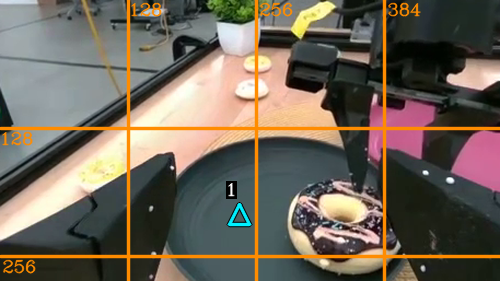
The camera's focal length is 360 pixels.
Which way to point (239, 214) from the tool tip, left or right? left
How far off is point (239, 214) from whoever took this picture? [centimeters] 30.3
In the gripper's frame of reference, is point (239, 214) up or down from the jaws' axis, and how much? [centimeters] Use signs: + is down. +14.2
